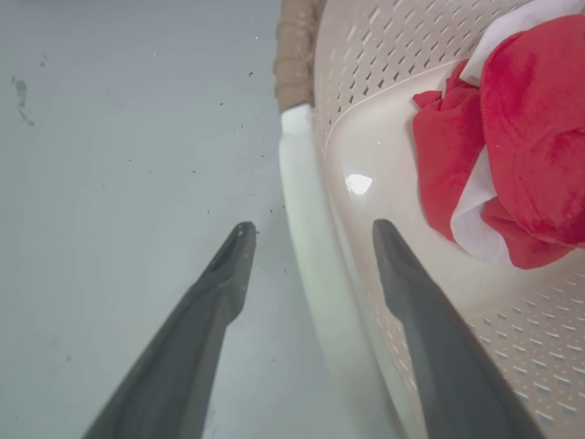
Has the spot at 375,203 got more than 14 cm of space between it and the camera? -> Yes
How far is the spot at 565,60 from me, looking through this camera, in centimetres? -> 13.9
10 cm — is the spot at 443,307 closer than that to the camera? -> Yes
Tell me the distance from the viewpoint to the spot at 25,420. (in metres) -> 0.266
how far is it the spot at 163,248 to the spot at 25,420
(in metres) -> 0.197
